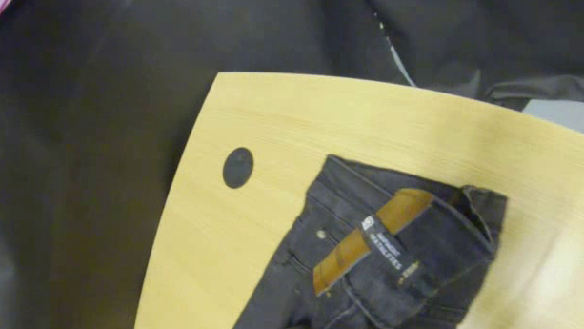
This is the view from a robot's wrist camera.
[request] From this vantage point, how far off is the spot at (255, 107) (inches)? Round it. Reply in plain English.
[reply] Seen from the camera, the spot at (255, 107) lies at a depth of 15 in.
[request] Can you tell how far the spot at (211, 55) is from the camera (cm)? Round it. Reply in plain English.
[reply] The camera sees the spot at (211, 55) at a depth of 43 cm.
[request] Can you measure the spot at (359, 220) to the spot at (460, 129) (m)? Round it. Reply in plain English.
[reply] The spot at (460, 129) lies at a distance from the spot at (359, 220) of about 0.13 m.
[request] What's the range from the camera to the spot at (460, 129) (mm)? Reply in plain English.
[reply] Seen from the camera, the spot at (460, 129) lies at a depth of 228 mm.
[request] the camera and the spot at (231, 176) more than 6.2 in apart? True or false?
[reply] true
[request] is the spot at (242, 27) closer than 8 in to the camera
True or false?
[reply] false
